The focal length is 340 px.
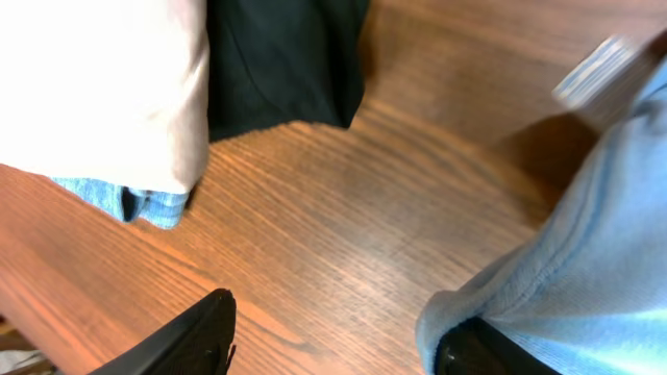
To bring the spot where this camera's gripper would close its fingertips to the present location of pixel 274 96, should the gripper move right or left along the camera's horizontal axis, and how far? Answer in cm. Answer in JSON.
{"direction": "left", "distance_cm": 2.2}

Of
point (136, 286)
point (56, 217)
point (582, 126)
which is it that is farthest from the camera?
point (56, 217)

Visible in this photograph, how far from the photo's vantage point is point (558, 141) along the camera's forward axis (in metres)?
0.140

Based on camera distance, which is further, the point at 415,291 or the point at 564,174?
the point at 415,291

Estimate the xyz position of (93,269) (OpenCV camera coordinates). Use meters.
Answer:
(-0.227, 0.076, 0.315)

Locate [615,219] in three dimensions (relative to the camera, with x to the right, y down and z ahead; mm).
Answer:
(103, 11, 123)

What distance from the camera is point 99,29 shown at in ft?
0.305

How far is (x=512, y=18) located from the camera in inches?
5.35

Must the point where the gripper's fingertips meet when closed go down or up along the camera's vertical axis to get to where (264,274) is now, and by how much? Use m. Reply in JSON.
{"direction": "down", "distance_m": 0.024}

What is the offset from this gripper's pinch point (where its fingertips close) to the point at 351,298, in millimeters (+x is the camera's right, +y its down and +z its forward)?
(11, 32, 108)

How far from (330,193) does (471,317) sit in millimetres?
122

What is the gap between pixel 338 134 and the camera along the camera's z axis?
18.0 centimetres

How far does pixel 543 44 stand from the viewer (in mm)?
134

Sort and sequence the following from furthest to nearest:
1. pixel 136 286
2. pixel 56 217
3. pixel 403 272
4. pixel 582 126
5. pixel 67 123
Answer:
1. pixel 56 217
2. pixel 136 286
3. pixel 403 272
4. pixel 582 126
5. pixel 67 123

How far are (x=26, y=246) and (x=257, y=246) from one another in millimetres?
311

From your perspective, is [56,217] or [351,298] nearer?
[351,298]

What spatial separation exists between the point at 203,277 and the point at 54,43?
0.632 ft

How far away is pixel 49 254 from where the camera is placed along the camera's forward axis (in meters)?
0.342

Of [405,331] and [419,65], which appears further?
[405,331]

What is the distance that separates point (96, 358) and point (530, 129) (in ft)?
1.473

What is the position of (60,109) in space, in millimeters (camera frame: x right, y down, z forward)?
(-87, -25, 107)

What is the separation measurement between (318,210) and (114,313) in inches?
10.16

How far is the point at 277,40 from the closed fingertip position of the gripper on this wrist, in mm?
88

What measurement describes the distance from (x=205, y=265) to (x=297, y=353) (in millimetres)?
92

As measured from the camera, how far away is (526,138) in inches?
5.70

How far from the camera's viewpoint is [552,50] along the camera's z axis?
0.437 ft

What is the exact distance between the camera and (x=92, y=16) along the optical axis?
91mm
